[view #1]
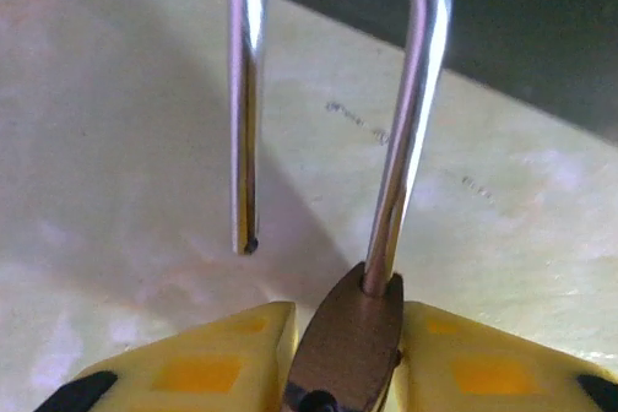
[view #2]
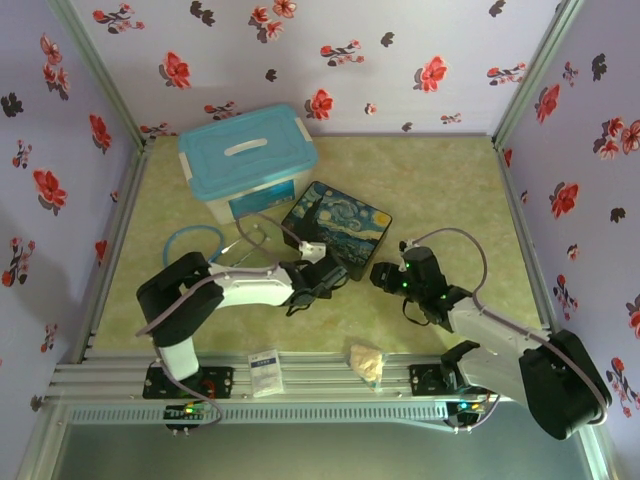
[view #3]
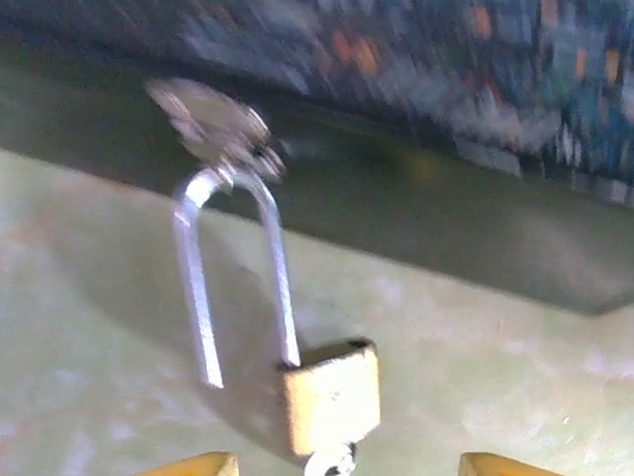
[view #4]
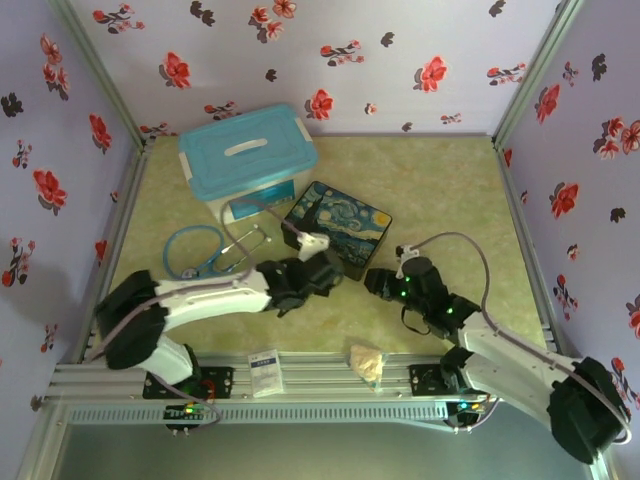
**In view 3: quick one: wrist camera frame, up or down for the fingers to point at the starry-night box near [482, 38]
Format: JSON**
{"estimate": "up"}

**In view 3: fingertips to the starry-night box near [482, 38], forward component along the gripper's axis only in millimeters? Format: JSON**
{"estimate_mm": 43}

